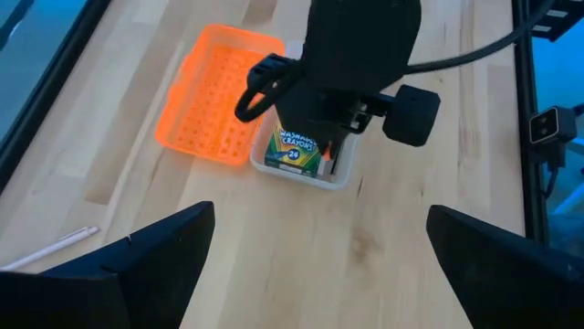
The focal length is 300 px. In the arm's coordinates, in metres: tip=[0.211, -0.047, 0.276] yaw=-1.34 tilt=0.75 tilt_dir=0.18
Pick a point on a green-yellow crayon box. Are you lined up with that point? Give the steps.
Green-yellow crayon box: at (294, 146)
Spot straight below the gripper: (291, 270)
Offset right in the image ≈ 0.001 m
Offset up in the image ≈ 0.151 m
Image right, in the arm's axes = (cos(yaw), sin(yaw)) = (cos(-1.34), sin(-1.34)) = (0.229, -0.973)
Image up, in the arm's axes = (-sin(yaw), cos(yaw)) = (0.973, 0.229)
Move = offset right × image right + offset up × image up = 0.001 × (0.229, -0.973) + 0.151 × (0.973, 0.229) = (0.147, 0.034) m
Target = tip + move = (0.211, -0.047) + (0.147, 0.034) = (0.358, -0.013) m
Distance to move = √(0.147² + 0.034²) = 0.151 m
Lined up (within 0.02 m)? 0.151 ≥ 0.02, so no
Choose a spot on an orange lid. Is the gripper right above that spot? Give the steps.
Orange lid: at (215, 104)
Spot straight below the gripper: (291, 270)
Offset right in the image ≈ -0.118 m
Offset up in the image ≈ 0.237 m
Image right, in the arm's axes = (cos(yaw), sin(yaw)) = (cos(-1.34), sin(-1.34)) = (0.229, -0.973)
Image up, in the arm's axes = (-sin(yaw), cos(yaw)) = (0.973, 0.229)
Move = offset right × image right + offset up × image up = -0.118 × (0.229, -0.973) + 0.237 × (0.973, 0.229) = (0.204, 0.169) m
Target = tip + move = (0.211, -0.047) + (0.204, 0.169) = (0.415, 0.122) m
Distance to move = √(0.204² + 0.169²) = 0.265 m
Lined up (within 0.02 m)? 0.265 ≥ 0.02, so no
